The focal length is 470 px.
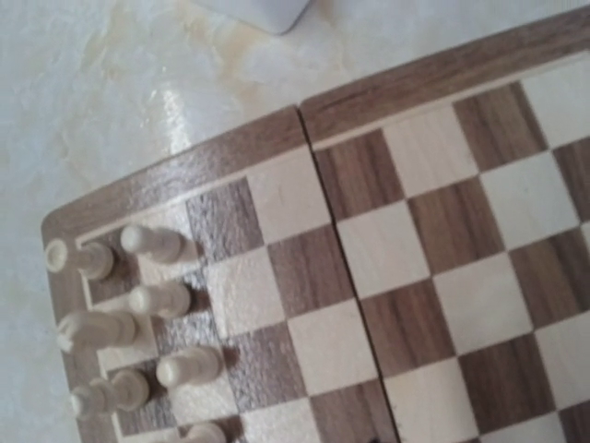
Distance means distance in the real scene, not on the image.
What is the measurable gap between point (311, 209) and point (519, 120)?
8.9 centimetres

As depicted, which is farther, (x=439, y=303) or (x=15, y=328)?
(x=15, y=328)

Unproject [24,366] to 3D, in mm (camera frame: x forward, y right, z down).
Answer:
(244, -154, 84)

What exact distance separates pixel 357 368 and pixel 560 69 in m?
0.143

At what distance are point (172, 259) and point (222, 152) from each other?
5.1 centimetres

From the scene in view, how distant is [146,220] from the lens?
0.206 metres

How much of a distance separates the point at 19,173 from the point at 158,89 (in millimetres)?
106

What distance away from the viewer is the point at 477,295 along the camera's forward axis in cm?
16.4

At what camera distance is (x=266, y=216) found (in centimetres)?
19.1

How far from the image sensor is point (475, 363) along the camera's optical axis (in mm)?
160

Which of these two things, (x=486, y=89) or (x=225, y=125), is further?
(x=225, y=125)

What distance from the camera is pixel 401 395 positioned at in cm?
16.5

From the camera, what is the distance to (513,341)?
0.158 meters

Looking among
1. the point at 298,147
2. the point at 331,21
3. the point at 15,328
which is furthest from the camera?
the point at 15,328

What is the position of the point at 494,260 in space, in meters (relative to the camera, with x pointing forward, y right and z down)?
(0.165, 0.075, 0.014)

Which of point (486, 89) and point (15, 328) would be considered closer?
point (486, 89)

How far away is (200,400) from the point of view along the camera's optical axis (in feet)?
0.610

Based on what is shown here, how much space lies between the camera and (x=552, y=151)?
0.165 meters

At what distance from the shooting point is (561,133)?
6.48 inches

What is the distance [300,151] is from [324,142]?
11 millimetres

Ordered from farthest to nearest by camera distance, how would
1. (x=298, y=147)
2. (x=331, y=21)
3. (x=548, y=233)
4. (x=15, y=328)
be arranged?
(x=15, y=328) > (x=331, y=21) > (x=298, y=147) > (x=548, y=233)

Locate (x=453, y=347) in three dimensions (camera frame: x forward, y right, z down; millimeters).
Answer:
(163, 59, 46)

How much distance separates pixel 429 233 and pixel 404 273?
18 millimetres
